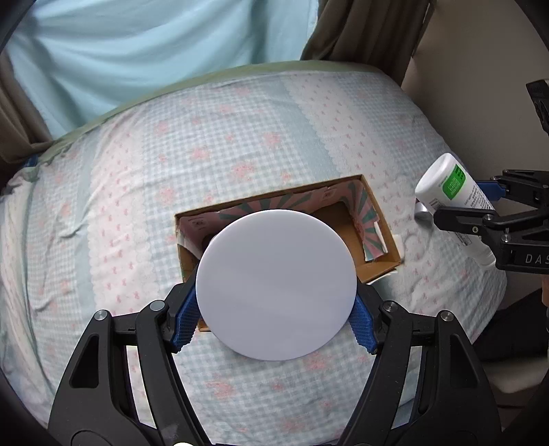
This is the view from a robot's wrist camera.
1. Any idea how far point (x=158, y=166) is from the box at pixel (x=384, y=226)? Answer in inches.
~18in
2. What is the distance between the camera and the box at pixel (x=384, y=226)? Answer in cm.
~30cm
